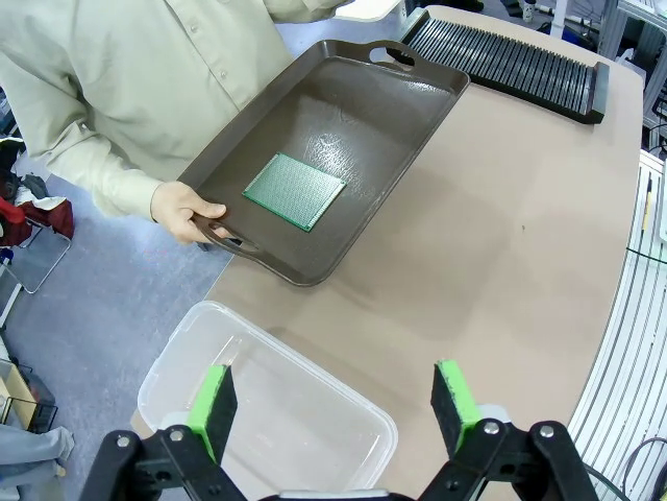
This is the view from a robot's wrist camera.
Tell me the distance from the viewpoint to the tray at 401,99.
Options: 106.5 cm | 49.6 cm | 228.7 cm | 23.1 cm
49.6 cm
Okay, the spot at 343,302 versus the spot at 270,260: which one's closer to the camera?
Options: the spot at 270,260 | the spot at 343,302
the spot at 270,260
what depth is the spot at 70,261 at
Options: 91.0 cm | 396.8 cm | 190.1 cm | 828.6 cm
190.1 cm
